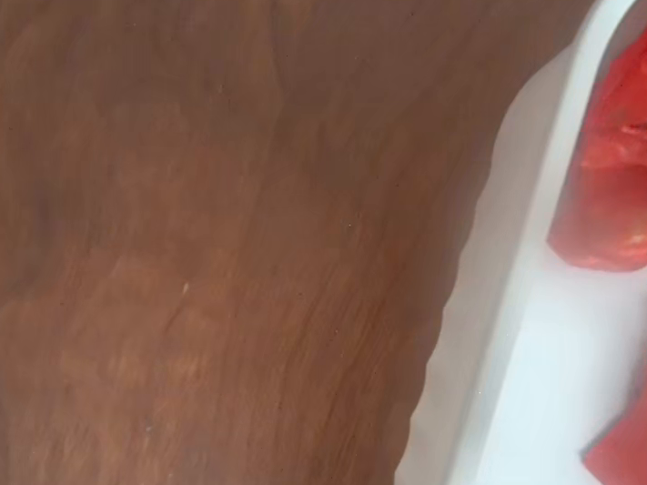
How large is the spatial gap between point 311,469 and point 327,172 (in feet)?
0.27

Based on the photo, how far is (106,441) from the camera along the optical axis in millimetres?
173

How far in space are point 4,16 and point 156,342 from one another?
8.1 cm

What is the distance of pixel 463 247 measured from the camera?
186mm

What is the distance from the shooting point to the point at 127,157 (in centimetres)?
17.5

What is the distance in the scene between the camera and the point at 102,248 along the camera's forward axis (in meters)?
0.17

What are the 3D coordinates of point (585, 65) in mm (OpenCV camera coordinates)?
(54, -34, 120)

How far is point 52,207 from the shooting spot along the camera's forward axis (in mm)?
172

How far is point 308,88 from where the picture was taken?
181 mm

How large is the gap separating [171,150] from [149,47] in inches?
0.96

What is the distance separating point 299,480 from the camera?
0.587ft

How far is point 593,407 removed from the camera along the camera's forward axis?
191mm

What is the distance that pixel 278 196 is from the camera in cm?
17.9

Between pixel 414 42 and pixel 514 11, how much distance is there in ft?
0.12

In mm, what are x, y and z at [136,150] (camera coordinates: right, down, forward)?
(-45, -21, 175)

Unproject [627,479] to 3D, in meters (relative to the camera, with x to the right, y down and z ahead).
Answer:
(0.100, 0.074, 0.181)

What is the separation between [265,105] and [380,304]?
6.1 cm

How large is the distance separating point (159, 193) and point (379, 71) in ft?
0.22
